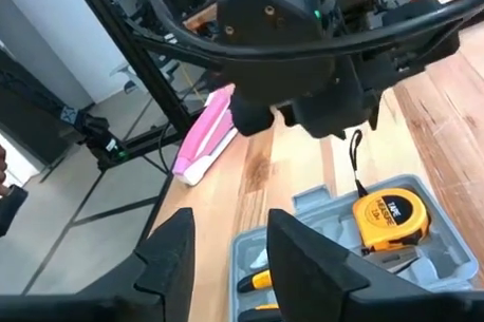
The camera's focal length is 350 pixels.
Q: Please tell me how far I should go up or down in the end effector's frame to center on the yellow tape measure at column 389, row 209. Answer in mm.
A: Down 91mm.
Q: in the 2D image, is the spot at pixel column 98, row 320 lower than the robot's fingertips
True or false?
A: True.
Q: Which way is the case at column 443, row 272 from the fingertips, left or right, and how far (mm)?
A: Right 166mm.
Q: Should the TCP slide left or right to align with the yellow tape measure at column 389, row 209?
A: Right.
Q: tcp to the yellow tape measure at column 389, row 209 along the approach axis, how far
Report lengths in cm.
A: About 18.2cm.
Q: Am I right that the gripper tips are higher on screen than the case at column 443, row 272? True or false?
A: True.
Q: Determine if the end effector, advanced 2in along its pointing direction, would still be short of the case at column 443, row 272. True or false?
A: True.
